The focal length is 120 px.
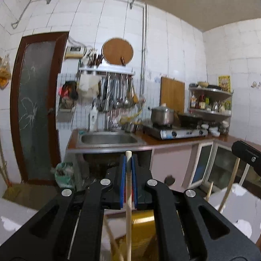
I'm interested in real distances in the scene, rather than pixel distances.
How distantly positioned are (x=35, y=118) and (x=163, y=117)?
1343mm

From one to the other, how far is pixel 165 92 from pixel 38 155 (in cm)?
175.4

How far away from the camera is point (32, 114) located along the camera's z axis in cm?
103.5

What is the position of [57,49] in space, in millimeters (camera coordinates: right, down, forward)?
(-791, -874, 963)

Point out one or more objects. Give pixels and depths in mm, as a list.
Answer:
- stick (128, 200): 105 mm

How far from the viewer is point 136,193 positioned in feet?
0.242

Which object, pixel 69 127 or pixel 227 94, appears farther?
pixel 227 94

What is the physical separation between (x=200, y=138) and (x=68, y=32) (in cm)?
189.6

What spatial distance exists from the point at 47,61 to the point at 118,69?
0.816 m

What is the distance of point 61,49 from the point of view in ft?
3.216

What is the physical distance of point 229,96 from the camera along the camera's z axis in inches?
55.94

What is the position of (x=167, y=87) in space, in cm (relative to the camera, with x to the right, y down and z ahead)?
(48.9, -56.6, 150.5)

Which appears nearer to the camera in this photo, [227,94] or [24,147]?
[24,147]

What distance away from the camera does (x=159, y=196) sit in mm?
67

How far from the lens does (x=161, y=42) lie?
137.1 cm

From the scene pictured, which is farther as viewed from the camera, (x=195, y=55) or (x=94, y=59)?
(x=195, y=55)

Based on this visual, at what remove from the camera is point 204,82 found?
144.0 centimetres

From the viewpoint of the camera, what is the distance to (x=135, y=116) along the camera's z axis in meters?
1.391
